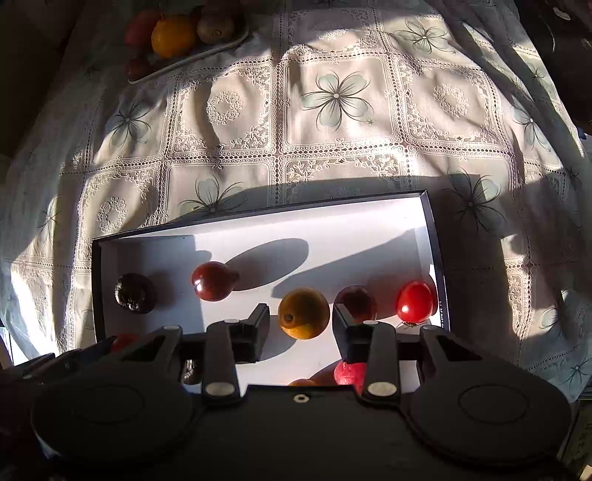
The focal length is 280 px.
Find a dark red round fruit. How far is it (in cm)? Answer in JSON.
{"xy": [214, 279], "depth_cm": 22.3}
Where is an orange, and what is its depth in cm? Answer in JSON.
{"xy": [173, 37], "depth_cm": 25.7}
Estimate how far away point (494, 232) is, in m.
0.229
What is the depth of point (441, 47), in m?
0.262
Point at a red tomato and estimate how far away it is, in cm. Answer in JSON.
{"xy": [414, 303], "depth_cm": 20.9}
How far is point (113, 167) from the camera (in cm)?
27.2
